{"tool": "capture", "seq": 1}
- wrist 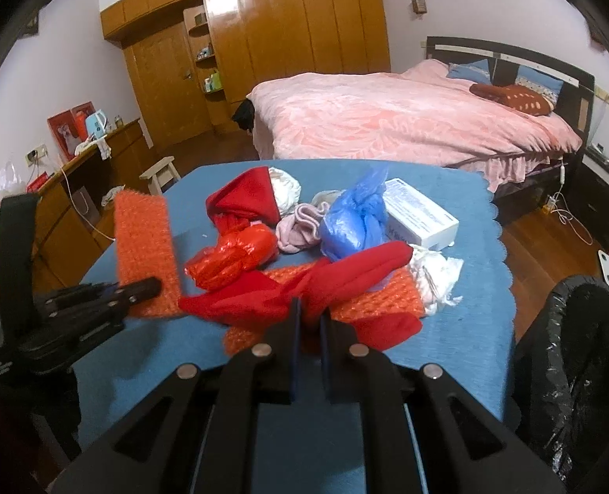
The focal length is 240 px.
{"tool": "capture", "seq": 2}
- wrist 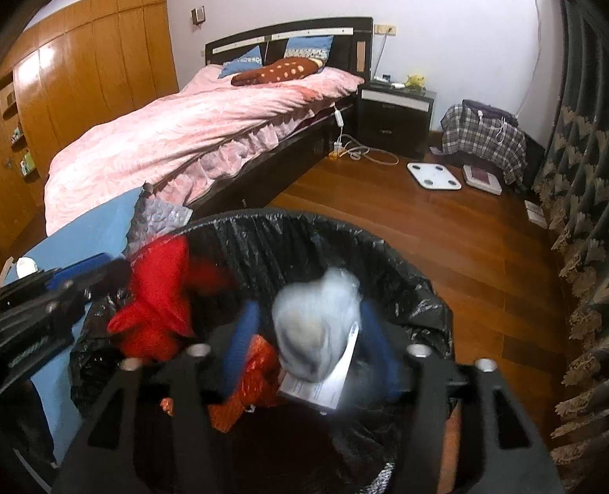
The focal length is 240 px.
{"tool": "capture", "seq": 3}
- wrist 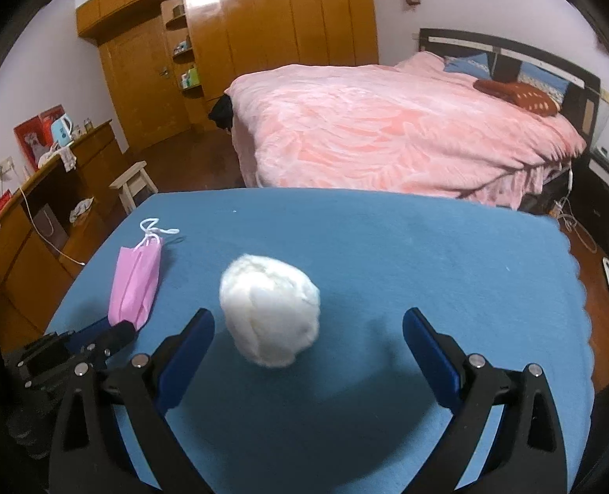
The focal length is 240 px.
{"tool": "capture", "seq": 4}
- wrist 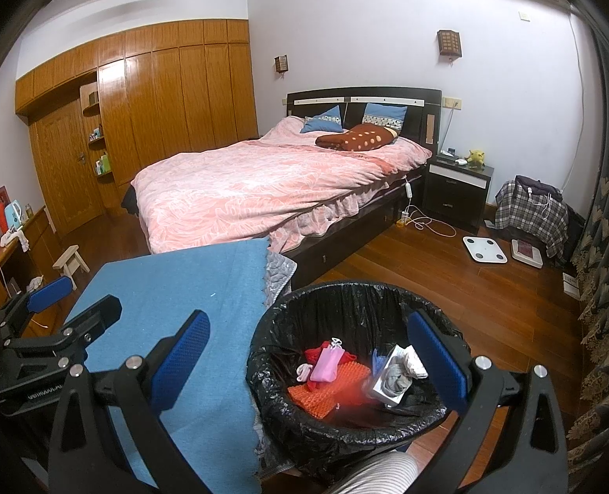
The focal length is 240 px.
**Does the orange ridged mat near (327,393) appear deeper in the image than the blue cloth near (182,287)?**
nope

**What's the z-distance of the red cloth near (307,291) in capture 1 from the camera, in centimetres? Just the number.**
12.0

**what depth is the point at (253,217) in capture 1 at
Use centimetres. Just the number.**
27.3

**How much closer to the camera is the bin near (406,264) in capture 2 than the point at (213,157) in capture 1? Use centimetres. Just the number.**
191.8

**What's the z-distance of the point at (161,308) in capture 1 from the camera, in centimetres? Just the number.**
18.4

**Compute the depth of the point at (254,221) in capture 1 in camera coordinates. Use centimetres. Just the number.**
27.7

